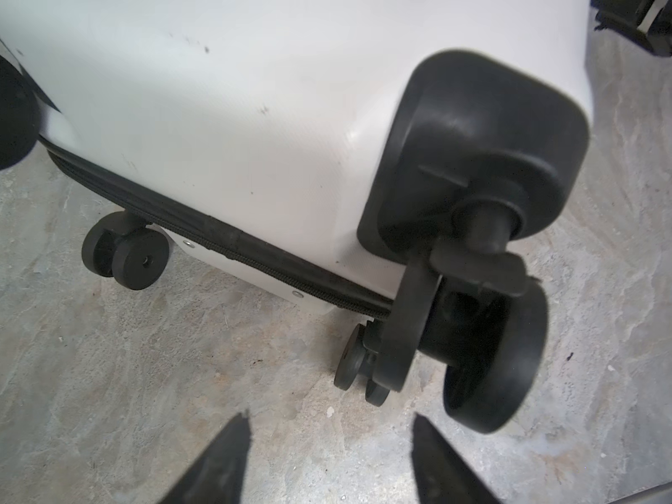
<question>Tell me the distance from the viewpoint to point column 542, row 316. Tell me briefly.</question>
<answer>It's roughly 3.1 inches from the lens.</answer>
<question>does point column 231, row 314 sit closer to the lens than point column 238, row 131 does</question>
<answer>No.</answer>
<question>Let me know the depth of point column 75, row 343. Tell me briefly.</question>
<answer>I'd say 10.3 inches.</answer>
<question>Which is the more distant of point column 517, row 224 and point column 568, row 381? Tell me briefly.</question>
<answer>Point column 568, row 381, by depth.</answer>
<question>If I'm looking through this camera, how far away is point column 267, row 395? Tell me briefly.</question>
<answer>10.3 inches.</answer>
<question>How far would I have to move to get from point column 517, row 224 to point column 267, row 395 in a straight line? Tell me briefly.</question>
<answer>I get 9.9 inches.</answer>
